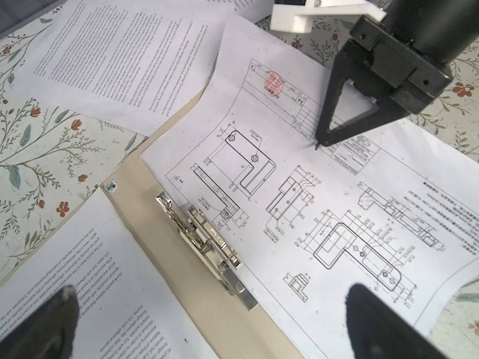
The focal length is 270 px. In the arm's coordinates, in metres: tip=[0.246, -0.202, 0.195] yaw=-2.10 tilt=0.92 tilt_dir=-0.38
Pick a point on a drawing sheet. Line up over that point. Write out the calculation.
Drawing sheet: at (347, 222)
Going straight down, the gripper lands at: (245, 288)
Gap right in the picture ≈ 0.100 m
Gap up in the picture ≈ 0.053 m
Picture right, in the arm's axes = (cos(yaw), sin(yaw)) = (cos(-2.10), sin(-2.10)) = (-0.505, -0.863)
Picture up, in the arm's axes = (-sin(yaw), cos(yaw)) = (0.863, -0.505)
Move = gap right × picture right + gap up × picture up = 0.100 × (-0.505, -0.863) + 0.053 × (0.863, -0.505) = (-0.005, -0.113) m
New position = tip + move = (0.246, -0.202) + (-0.005, -0.113) = (0.241, -0.315) m
Distance to move = √((-0.005)² + (-0.113)²) = 0.113 m
Lined up to begin with (within 0.02 m)? 0.113 ≥ 0.02, so no
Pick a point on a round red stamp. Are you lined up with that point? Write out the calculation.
Round red stamp: at (274, 85)
Going straight down, the gripper lands at: (245, 288)
Gap right in the picture ≈ 0.046 m
Gap up in the picture ≈ 0.197 m
Picture right, in the arm's axes = (cos(yaw), sin(yaw)) = (cos(-2.10), sin(-2.10)) = (-0.505, -0.863)
Picture up, in the arm's axes = (-sin(yaw), cos(yaw)) = (0.863, -0.505)
Move = gap right × picture right + gap up × picture up = 0.046 × (-0.505, -0.863) + 0.197 × (0.863, -0.505) = (0.147, -0.139) m
New position = tip + move = (0.246, -0.202) + (0.147, -0.139) = (0.393, -0.341) m
Distance to move = √(0.147² + (-0.139)²) = 0.202 m
Lined up (within 0.02 m)? 0.202 ≥ 0.02, so no
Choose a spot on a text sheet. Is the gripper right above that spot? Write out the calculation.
Text sheet: at (116, 271)
Going straight down, the gripper lands at: (245, 288)
Gap right in the picture ≈ -0.133 m
Gap up in the picture ≈ 0.016 m
Picture right, in the arm's axes = (cos(yaw), sin(yaw)) = (cos(-2.10), sin(-2.10)) = (-0.505, -0.863)
Picture up, in the arm's axes = (-sin(yaw), cos(yaw)) = (0.863, -0.505)
Move = gap right × picture right + gap up × picture up = -0.133 × (-0.505, -0.863) + 0.016 × (0.863, -0.505) = (0.081, 0.107) m
New position = tip + move = (0.246, -0.202) + (0.081, 0.107) = (0.327, -0.095) m
Distance to move = √(0.081² + 0.107²) = 0.134 m
Lined up (within 0.02 m)? 0.134 ≥ 0.02, so no
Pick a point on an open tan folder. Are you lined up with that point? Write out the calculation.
Open tan folder: at (136, 205)
Going straight down, the gripper lands at: (245, 288)
Gap right in the picture ≈ -0.117 m
Gap up in the picture ≈ 0.079 m
Picture right, in the arm's axes = (cos(yaw), sin(yaw)) = (cos(-2.10), sin(-2.10)) = (-0.505, -0.863)
Picture up, in the arm's axes = (-sin(yaw), cos(yaw)) = (0.863, -0.505)
Move = gap right × picture right + gap up × picture up = -0.117 × (-0.505, -0.863) + 0.079 × (0.863, -0.505) = (0.127, 0.061) m
New position = tip + move = (0.246, -0.202) + (0.127, 0.061) = (0.373, -0.141) m
Distance to move = √(0.127² + 0.061²) = 0.141 m
Lined up (within 0.02 m)? 0.141 ≥ 0.02, so no
